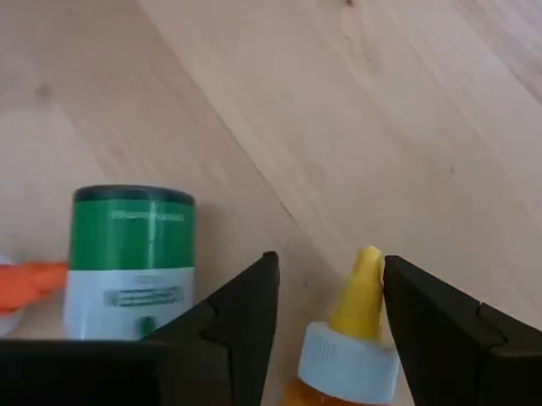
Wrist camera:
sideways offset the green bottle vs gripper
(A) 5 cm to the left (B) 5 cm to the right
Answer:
(A) 5 cm to the left
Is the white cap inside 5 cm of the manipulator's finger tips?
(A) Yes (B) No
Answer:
(A) Yes
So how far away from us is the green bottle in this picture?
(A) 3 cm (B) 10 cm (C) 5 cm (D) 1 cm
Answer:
(B) 10 cm
